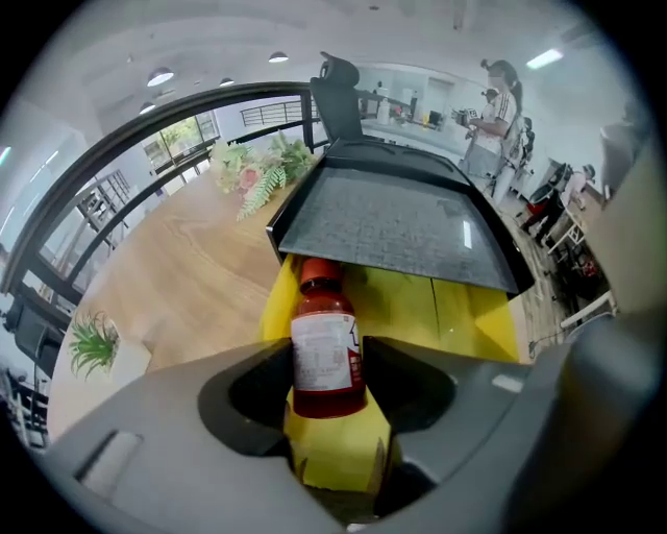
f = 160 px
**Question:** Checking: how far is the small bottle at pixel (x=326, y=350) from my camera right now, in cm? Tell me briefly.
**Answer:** I'd estimate 7.9 cm.

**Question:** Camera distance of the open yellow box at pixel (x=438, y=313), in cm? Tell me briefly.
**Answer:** Its depth is about 13.0 cm.

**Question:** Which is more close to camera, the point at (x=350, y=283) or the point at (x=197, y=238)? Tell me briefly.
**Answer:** The closer one is the point at (x=350, y=283).

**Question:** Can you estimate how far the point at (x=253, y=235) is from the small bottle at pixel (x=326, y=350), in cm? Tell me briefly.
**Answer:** Best guess: 18.4 cm.

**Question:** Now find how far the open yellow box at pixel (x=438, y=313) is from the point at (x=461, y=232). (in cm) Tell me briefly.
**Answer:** They're about 8.0 cm apart.

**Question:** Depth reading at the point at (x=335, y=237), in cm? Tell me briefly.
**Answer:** Around 11.3 cm.

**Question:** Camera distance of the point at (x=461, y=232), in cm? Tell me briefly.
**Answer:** It's about 11.7 cm away.

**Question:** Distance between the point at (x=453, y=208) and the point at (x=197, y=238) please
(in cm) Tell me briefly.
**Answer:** About 35.1 cm.

